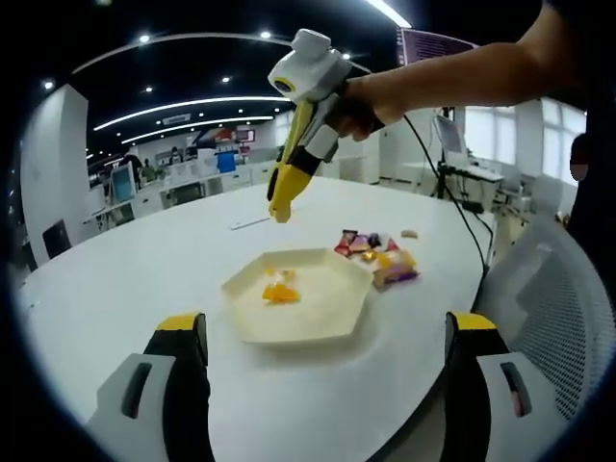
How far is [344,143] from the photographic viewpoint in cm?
446.0

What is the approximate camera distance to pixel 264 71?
3489 millimetres

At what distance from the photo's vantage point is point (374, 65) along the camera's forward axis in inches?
124.51

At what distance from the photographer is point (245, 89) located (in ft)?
13.64

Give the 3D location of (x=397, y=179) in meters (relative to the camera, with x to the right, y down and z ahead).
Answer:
(1.883, -1.242, 4.747)

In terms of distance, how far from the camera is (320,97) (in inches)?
7.30

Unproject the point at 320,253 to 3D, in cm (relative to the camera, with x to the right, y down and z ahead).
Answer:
(-0.3, 4.4, 36.7)

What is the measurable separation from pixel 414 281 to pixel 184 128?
755.6cm

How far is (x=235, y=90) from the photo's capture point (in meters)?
4.08

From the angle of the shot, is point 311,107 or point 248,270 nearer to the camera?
point 311,107

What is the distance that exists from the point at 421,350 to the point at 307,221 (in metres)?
0.46

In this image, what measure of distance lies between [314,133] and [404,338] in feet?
0.84

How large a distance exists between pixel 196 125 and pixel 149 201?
5.26 metres

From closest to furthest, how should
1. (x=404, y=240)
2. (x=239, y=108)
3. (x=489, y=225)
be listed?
1. (x=404, y=240)
2. (x=489, y=225)
3. (x=239, y=108)

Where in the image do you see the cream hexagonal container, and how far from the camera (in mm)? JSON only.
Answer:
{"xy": [327, 303], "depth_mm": 276}

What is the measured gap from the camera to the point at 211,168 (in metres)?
2.23

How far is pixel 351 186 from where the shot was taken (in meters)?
1.02

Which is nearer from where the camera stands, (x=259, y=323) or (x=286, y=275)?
(x=259, y=323)
